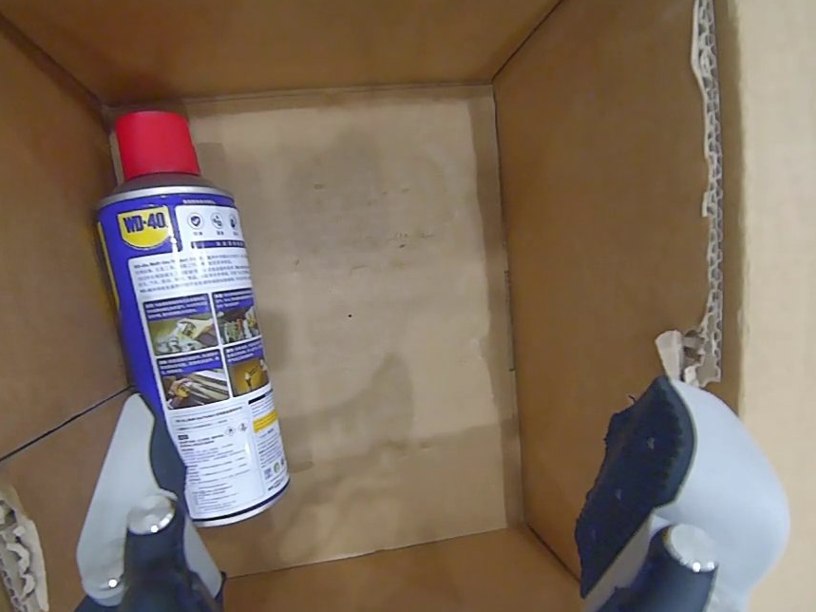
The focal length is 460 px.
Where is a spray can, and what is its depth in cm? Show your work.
Pixel: (199, 335)
Edge pixels: (144, 111), (233, 522)
Apparent size = sqrt((233 - 144)^2 + (522 - 111)^2) = 421 px
True size ≈ 19.3 cm
Depth = focal length * true size / apparent size = 460 * 19.3 / 421 = 21.1 cm
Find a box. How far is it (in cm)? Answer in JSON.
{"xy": [611, 129], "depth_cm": 17.2}
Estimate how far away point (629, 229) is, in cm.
17.3
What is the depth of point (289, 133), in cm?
24.8
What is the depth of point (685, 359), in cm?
15.4
